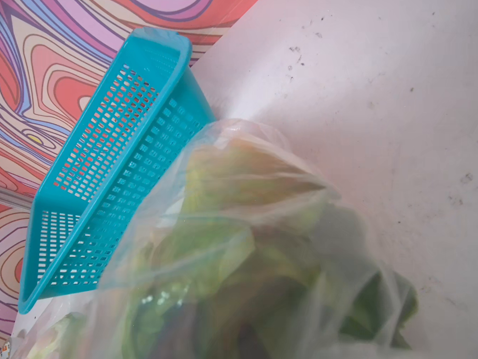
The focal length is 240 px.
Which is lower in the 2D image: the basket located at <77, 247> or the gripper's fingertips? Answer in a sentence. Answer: The gripper's fingertips are lower in the 2D image.
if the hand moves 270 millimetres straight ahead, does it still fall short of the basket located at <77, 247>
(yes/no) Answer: no
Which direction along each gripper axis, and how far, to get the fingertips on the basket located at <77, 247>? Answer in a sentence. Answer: Move 151 millimetres left, 82 millimetres down and 160 millimetres forward.
